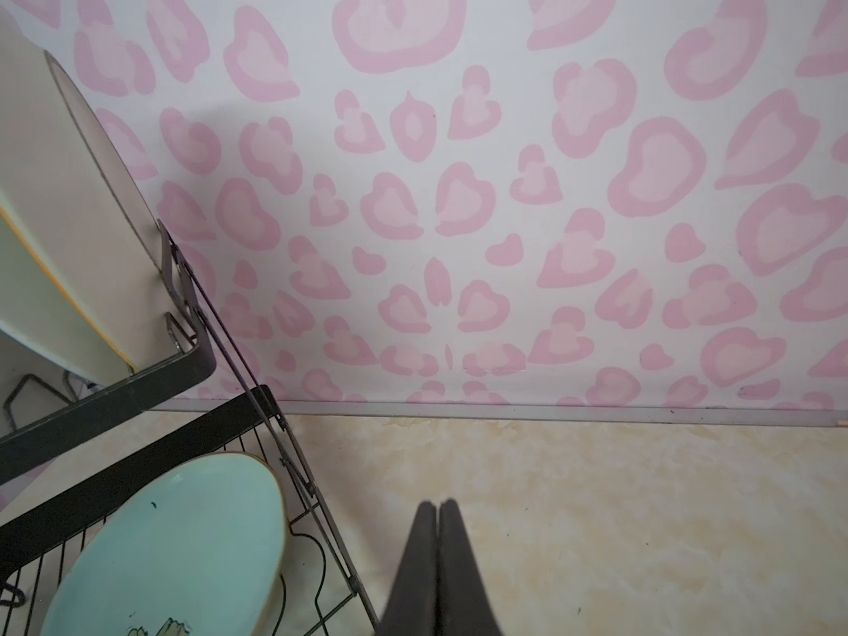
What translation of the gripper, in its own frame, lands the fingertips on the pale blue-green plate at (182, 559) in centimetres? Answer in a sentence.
For the tool tip to get to the pale blue-green plate, move it 22.7 cm left, 23.9 cm down and 13.7 cm forward.
